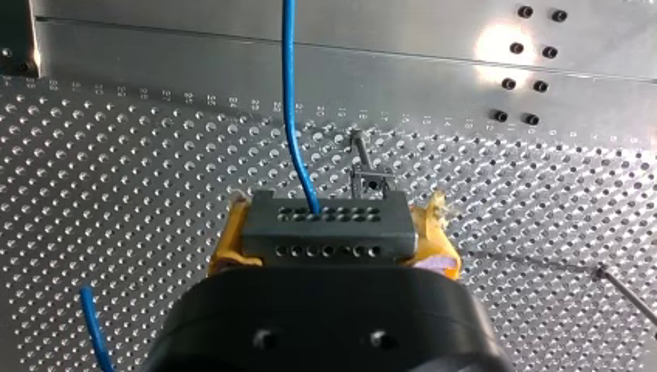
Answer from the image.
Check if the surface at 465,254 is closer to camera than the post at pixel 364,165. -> nope
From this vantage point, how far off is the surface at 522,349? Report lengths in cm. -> 53.4 centimeters
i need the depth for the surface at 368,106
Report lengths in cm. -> 42.8 centimeters
